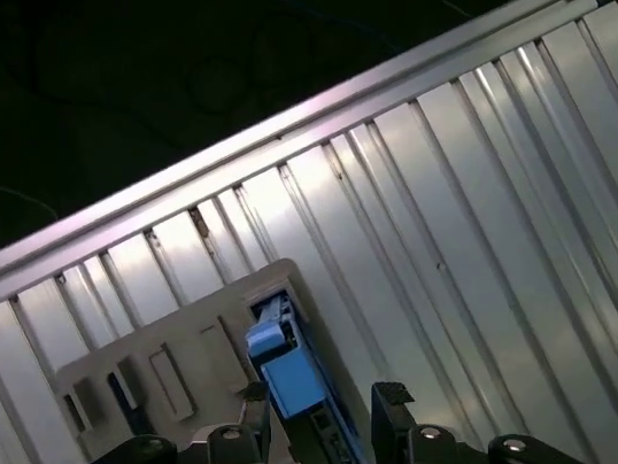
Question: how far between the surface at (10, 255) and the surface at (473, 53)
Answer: 41 centimetres.

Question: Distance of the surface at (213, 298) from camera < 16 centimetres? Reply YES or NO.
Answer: NO.

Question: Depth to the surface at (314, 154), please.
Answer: 37 centimetres.

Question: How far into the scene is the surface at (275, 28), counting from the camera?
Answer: 120 centimetres.

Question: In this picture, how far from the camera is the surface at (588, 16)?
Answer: 39 centimetres.

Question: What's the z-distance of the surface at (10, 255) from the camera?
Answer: 35 centimetres.

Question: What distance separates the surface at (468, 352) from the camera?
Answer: 37 centimetres.

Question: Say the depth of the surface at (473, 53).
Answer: 38 centimetres.

